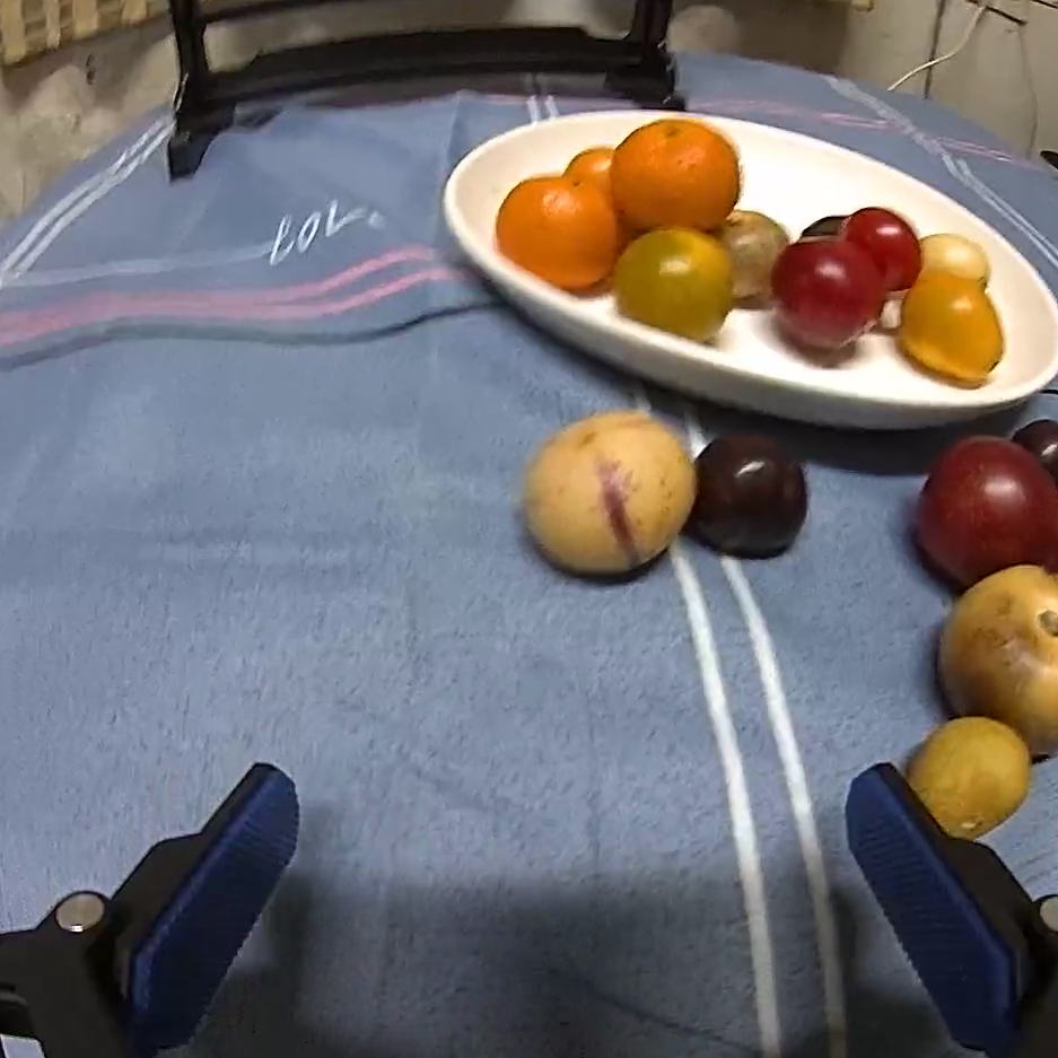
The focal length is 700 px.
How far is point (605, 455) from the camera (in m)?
0.15
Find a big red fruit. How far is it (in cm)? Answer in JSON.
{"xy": [986, 515], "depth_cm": 15.0}
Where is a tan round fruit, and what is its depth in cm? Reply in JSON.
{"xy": [1023, 647], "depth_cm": 12.5}
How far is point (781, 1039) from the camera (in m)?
0.10
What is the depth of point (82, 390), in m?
0.20
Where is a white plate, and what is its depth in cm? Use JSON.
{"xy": [797, 178], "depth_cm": 31.1}
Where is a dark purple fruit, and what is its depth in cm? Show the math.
Position in the image: (748, 484)
Edges: (743, 556), (757, 436)
Apparent size = sqrt((757 - 743)^2 + (556 - 436)^2) = 121 px
Actual size ≈ 3.0 cm
Distance = focal length * actual size / apparent size = 700 * 3.0 / 121 = 17.4 cm
